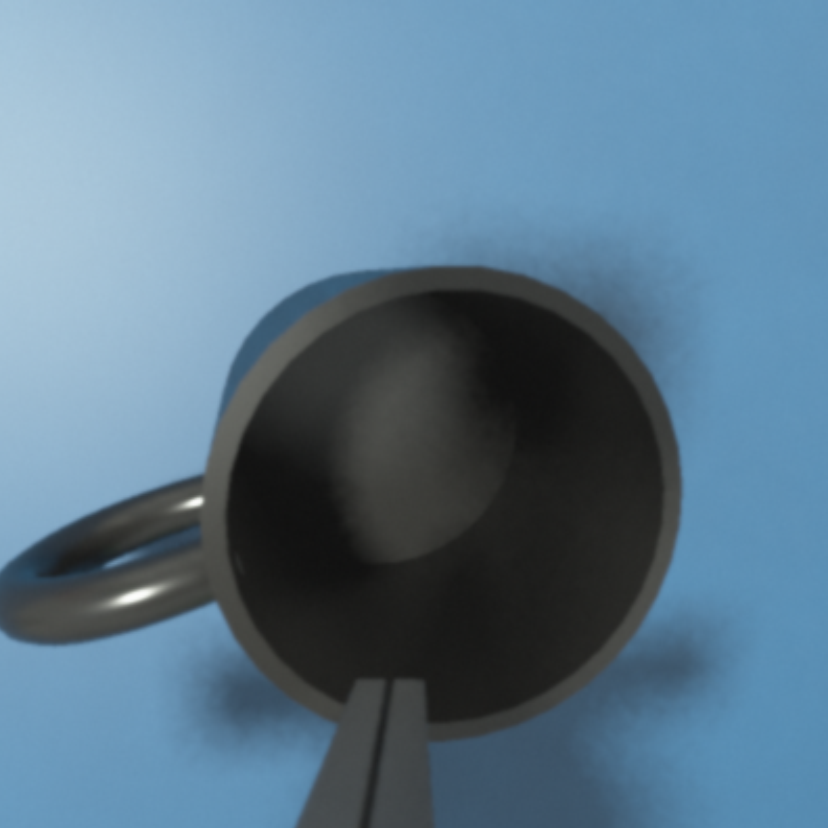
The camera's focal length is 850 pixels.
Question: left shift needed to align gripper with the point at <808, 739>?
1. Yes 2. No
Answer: 2.

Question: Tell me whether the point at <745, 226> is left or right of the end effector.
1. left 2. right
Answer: 2.

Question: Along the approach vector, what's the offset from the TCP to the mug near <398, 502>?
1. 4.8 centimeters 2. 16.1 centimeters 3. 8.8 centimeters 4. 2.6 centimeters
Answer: 3.

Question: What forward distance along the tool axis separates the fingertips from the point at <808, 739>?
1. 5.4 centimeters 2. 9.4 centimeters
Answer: 2.

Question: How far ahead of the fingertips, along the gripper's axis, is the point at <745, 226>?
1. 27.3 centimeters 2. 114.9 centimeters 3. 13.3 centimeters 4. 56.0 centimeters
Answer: 3.

